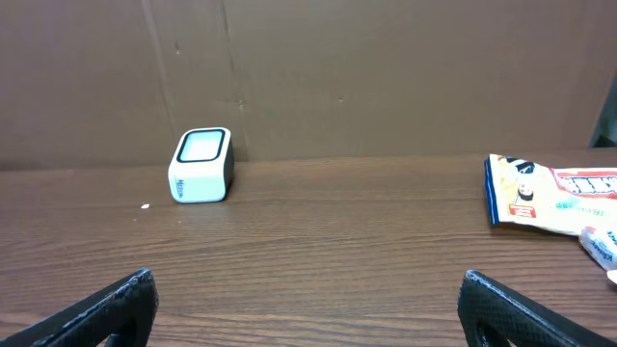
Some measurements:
Check whether the packet at (560,200) sits less than 24 cm away from the jaw tips. No.
